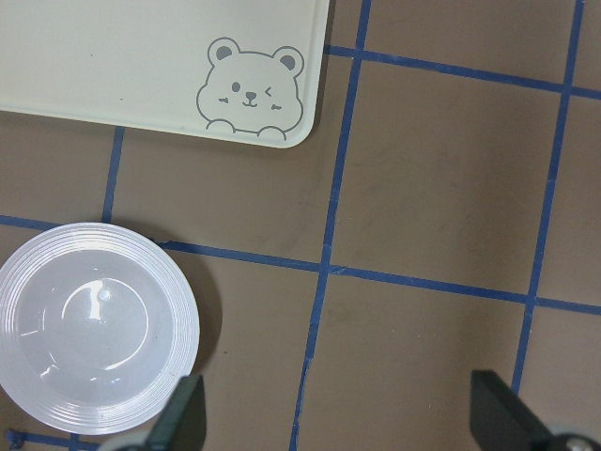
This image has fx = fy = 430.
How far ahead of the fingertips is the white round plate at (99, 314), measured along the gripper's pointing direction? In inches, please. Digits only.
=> 12.4
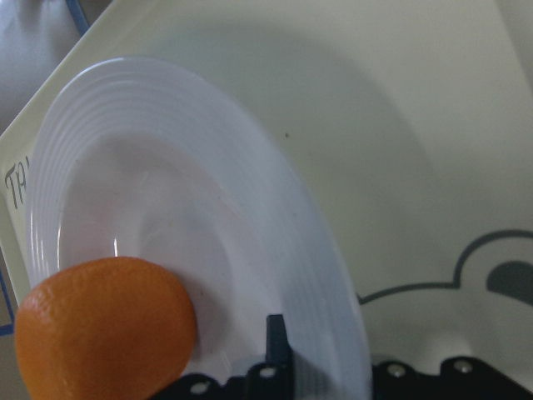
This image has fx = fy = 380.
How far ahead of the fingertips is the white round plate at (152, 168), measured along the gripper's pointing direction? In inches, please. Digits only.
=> 0.7
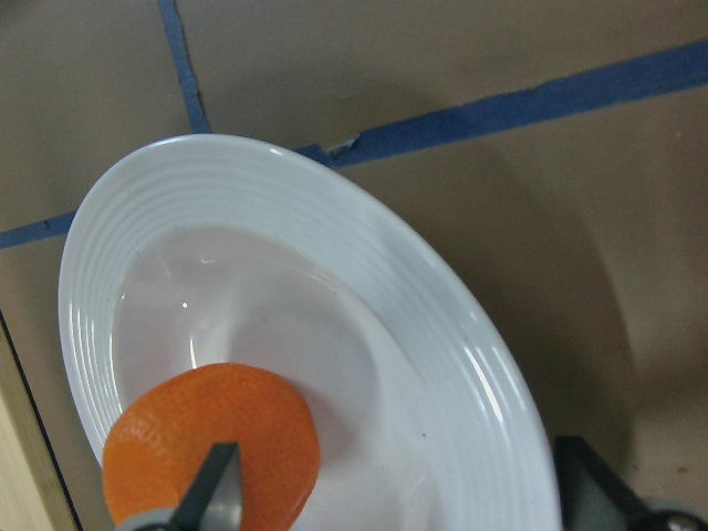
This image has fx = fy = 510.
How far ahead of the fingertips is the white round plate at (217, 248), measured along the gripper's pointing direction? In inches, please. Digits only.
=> 1.3
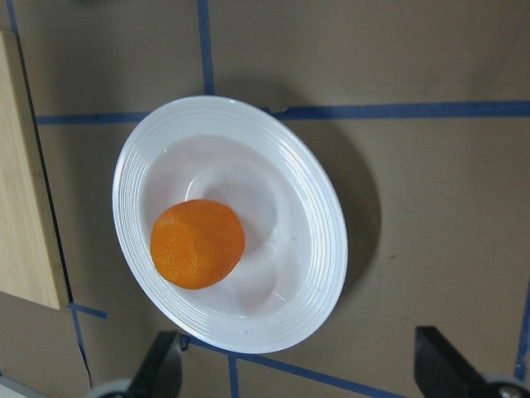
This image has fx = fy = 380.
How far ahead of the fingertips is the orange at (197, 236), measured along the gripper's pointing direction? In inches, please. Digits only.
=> 5.2
